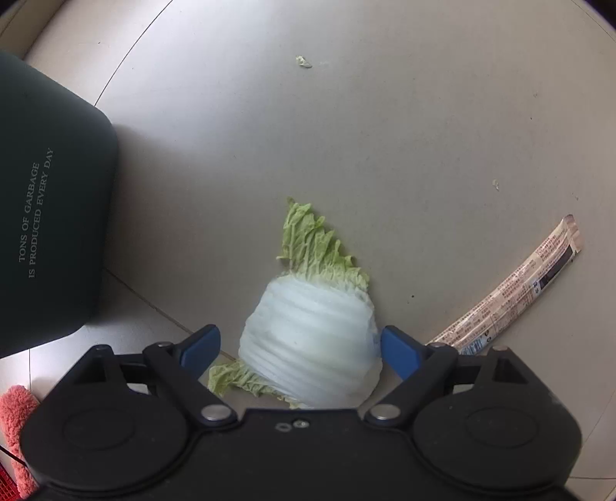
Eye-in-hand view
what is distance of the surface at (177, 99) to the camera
5.7 inches.
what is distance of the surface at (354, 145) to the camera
5.1 inches.
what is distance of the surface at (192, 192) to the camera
5.7 inches.
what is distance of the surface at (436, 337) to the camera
4.9 inches.
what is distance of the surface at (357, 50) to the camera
5.0 inches.
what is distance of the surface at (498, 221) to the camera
4.7 inches.
